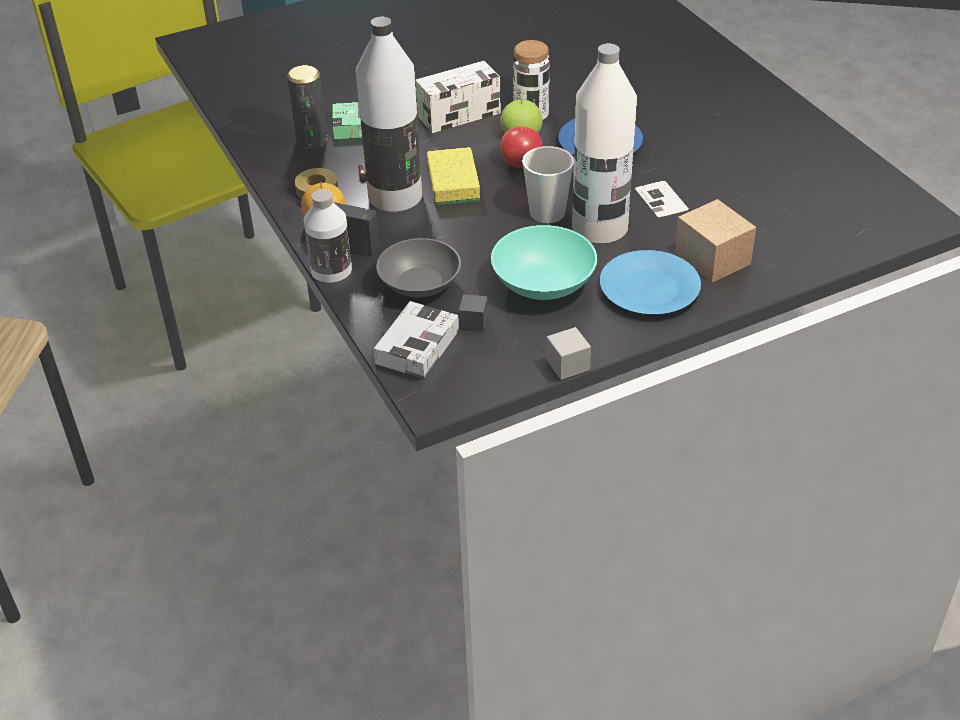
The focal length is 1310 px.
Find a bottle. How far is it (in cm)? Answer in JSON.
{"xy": [603, 150], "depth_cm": 191.3}
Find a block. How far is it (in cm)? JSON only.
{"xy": [568, 353], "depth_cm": 177.9}
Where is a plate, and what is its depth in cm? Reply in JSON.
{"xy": [650, 282], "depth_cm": 195.0}
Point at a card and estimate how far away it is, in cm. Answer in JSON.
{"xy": [661, 199], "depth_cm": 210.7}
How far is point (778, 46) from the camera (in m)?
4.314
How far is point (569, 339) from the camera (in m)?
1.799
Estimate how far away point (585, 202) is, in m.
1.987
